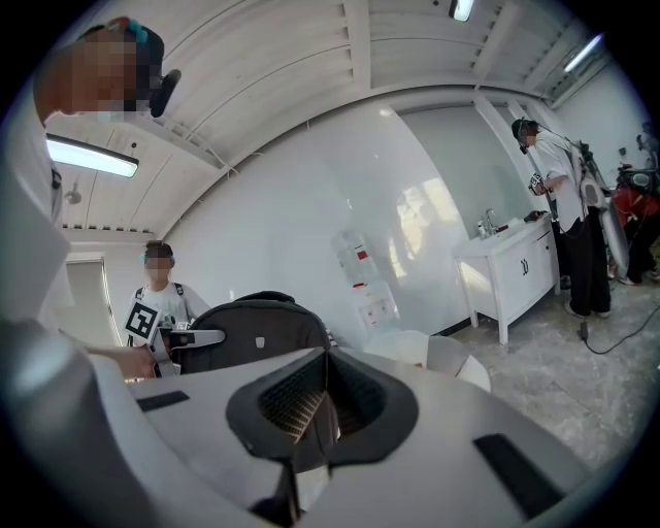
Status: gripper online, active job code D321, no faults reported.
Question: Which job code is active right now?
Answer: The active job code is D321.

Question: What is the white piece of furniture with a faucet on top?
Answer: A sink cabinet

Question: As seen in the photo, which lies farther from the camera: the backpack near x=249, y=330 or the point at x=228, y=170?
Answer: It would be the point at x=228, y=170.

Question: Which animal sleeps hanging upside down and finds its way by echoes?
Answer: A bat

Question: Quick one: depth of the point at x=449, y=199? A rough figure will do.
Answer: Somewhere near 1.2 m.

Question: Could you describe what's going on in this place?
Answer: Several people are in a bright room with white walls and a ribbed white ceiling, some of them wearing headgear. A gripper with dark, textured jaws fills the foreground, with a dark bag just beyond it. On the right, someone in a white top stands by a white sink cabinet.

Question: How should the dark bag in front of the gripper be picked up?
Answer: Gently, by a strap or handle if it has one

